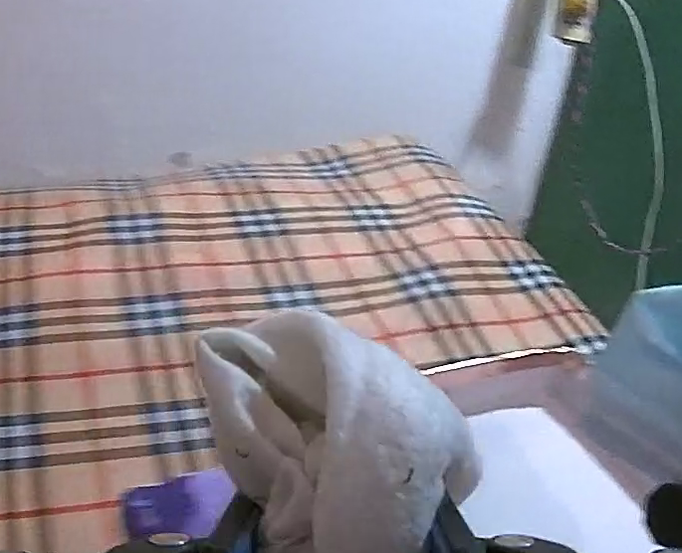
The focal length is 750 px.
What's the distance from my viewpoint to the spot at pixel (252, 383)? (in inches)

about 5.3 inches

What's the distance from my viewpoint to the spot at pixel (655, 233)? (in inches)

about 39.5 inches

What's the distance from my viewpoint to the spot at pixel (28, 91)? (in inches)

about 36.9 inches

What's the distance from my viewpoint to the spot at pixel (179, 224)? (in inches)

about 22.0 inches

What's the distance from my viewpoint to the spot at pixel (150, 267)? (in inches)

about 20.1 inches

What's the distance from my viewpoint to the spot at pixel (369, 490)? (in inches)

about 4.7 inches

